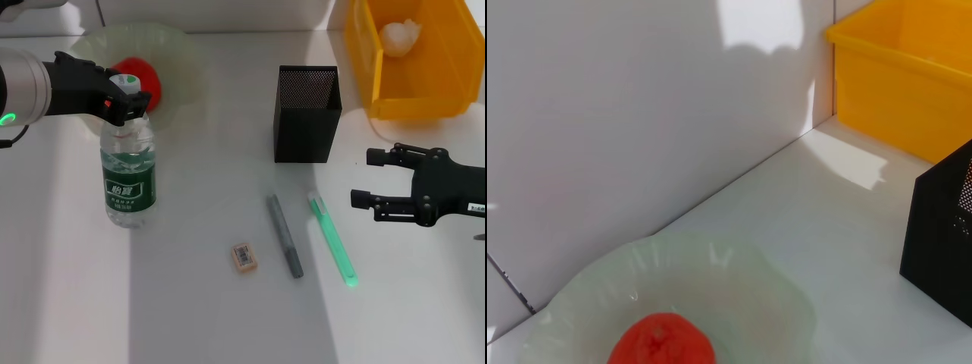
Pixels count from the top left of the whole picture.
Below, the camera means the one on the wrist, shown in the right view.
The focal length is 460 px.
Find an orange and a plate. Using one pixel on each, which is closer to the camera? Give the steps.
Orange: at (662, 343), depth ≈ 30.6 cm
Plate: at (745, 274), depth ≈ 39.6 cm
Depths: 30.6 < 39.6
Closer: orange
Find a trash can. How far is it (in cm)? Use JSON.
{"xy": [911, 76], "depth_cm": 43.3}
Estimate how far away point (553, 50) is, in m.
0.322
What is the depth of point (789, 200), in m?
0.480
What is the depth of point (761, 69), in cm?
46.0
